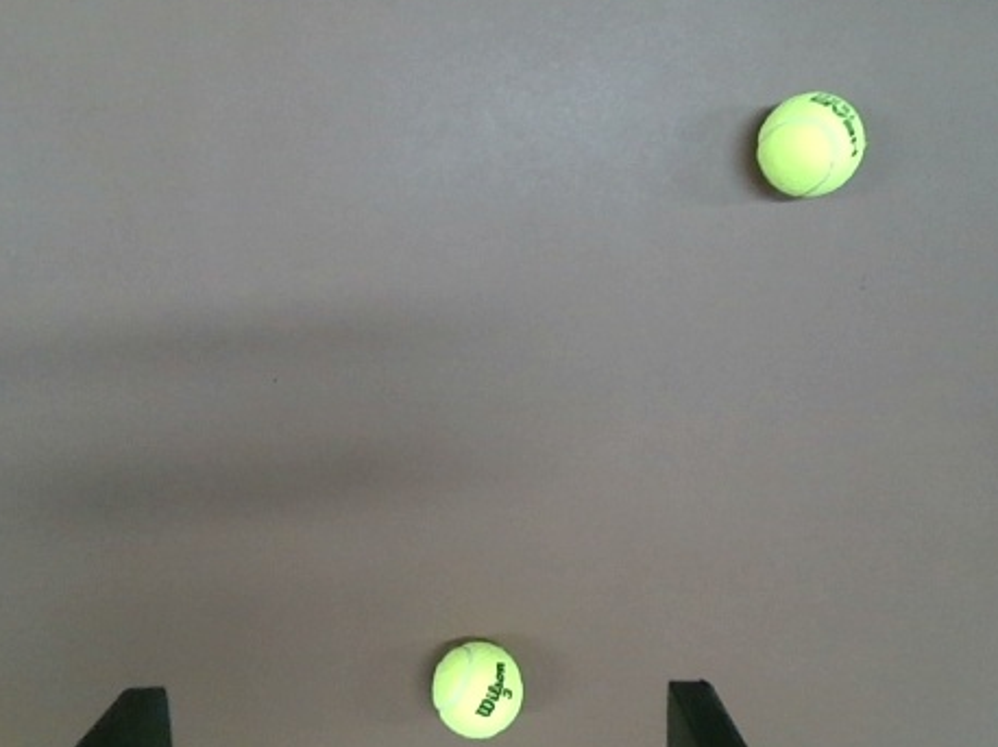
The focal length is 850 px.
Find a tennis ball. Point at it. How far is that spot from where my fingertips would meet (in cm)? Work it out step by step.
Where the fingertips would meet: at (420, 695), depth ≈ 16.4 cm
Tennis ball: at (811, 140), depth ≈ 53.5 cm
Forward = object depth − fingertip depth = 53.5 − 16.4 = 37.1 cm
Right of the fingertips ≈ 22.5 cm
Down from the fingertips ≈ -21.8 cm
Straight-line distance = √(forward² + right² + down²) = √(37.1² + 22.5² + (-21.8)²) = 48.6 cm
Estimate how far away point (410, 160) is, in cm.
57.9
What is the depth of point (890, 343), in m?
0.62
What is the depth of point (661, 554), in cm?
65.3
